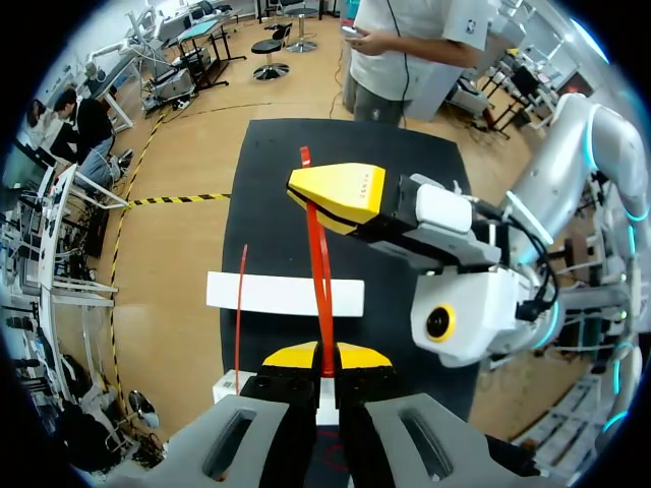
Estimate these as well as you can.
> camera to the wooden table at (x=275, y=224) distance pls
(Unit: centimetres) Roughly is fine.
48 cm
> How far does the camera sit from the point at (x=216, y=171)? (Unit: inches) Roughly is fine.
52 in
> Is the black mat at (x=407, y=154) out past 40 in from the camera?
nope
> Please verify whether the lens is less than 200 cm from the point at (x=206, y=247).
yep
